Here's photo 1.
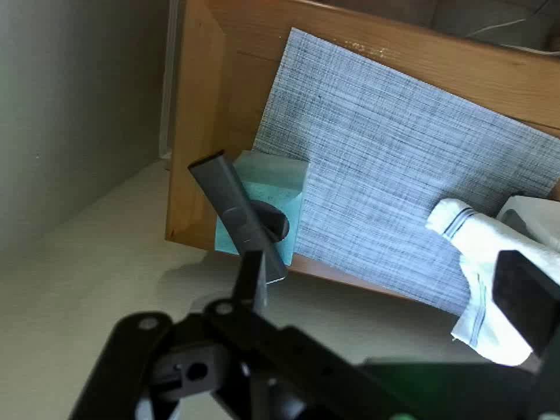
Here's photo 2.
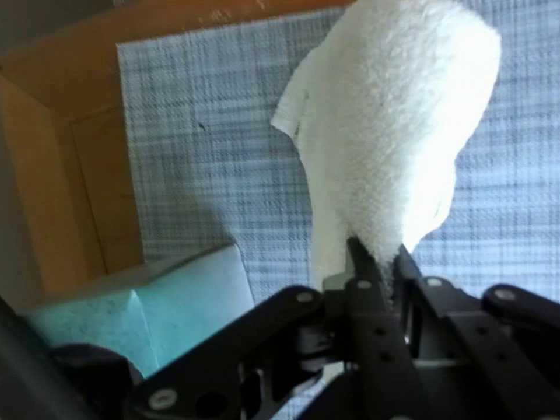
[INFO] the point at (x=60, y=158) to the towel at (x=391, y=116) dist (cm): 35.4
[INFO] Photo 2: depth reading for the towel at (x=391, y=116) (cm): 15.0
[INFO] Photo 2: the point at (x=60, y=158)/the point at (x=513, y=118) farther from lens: point at (x=60, y=158)
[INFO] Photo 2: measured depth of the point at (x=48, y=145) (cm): 41.0
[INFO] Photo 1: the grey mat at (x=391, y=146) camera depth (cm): 64.1
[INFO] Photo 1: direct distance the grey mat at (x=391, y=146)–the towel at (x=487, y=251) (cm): 21.0
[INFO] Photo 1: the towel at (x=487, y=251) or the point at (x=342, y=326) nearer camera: towel at (x=487, y=251)
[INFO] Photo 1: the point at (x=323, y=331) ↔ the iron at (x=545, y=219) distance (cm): 38.2
